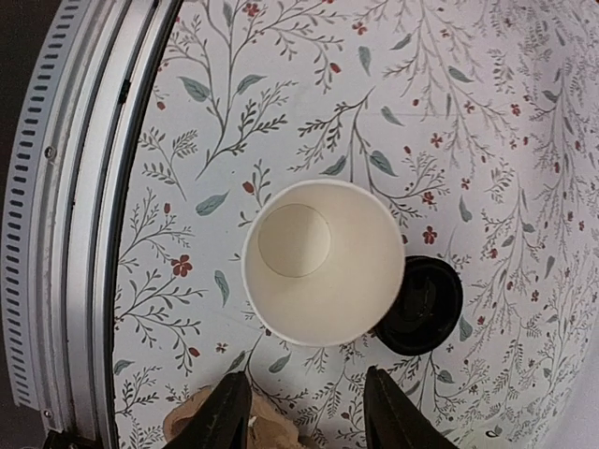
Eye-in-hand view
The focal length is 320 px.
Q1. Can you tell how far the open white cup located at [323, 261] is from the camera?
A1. 27.0 cm.

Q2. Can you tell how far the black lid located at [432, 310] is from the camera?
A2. 27.5 cm.

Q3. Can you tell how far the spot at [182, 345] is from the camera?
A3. 25.6 cm.

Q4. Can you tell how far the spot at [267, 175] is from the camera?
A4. 26.0 cm.

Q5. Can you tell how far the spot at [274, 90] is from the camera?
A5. 25.6 cm.

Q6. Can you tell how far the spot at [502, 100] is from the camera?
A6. 30.0 cm.

